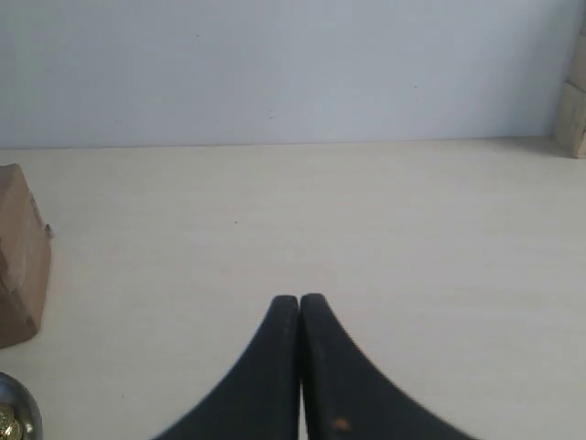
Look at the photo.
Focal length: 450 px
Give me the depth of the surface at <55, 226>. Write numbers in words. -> Fifty-three centimetres.
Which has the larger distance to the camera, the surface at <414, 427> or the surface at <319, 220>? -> The surface at <319, 220>.
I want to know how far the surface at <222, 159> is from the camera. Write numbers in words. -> Sixty-six centimetres.
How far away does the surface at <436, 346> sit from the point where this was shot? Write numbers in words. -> Thirty-five centimetres.
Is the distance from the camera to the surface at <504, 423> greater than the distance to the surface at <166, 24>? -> No.
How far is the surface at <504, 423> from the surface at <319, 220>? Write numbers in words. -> Twenty-seven centimetres.
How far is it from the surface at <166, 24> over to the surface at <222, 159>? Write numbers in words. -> Twenty centimetres.
